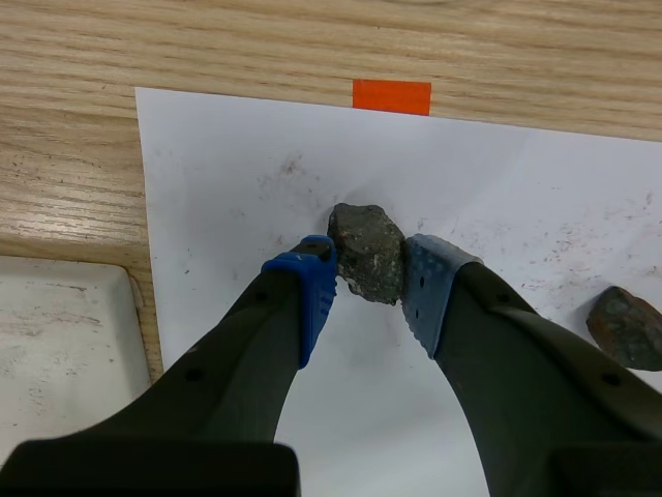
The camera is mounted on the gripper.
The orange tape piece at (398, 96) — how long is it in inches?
about 0.8 inches
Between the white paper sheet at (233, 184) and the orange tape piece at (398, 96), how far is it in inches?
about 2.0 inches
